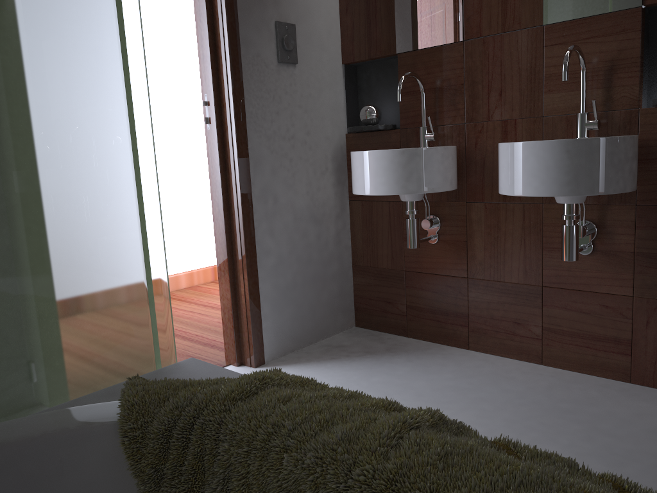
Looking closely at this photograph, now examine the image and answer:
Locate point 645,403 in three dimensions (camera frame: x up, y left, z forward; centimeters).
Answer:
(-51, -104, 186)

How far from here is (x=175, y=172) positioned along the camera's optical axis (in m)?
3.84

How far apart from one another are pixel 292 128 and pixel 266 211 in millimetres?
385

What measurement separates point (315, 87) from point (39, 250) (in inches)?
69.3

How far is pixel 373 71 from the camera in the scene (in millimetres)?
2680

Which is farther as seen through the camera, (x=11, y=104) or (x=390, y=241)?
(x=390, y=241)

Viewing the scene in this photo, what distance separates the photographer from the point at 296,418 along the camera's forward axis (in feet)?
2.50

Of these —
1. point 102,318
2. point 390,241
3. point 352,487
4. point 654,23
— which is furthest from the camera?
point 390,241

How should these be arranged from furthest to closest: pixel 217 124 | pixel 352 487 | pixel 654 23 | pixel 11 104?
1. pixel 217 124
2. pixel 654 23
3. pixel 11 104
4. pixel 352 487

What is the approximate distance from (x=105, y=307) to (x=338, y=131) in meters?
1.78

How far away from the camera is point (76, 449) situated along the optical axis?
2.77 feet

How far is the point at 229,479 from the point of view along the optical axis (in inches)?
30.6

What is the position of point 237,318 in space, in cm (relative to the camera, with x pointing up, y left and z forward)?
(-30, 38, 238)

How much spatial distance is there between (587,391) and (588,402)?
95mm

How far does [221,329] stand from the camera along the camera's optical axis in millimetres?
2926

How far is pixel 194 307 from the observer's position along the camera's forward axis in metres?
3.41

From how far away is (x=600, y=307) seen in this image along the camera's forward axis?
205cm

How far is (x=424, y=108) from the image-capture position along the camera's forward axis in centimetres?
234

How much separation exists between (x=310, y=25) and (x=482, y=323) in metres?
1.48

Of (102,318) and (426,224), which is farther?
(426,224)

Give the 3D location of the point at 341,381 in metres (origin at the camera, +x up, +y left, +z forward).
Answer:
(-0.52, -0.05, 2.18)

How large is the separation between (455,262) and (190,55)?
2.48 m

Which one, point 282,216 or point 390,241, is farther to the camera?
point 390,241
